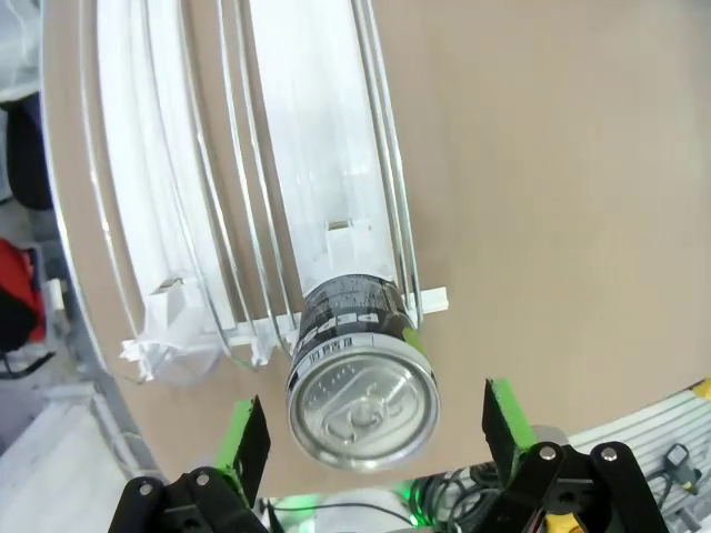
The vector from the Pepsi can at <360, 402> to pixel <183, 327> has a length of 146 mm.
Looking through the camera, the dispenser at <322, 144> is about 240 mm away.
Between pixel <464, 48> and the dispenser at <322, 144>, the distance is 118 mm.
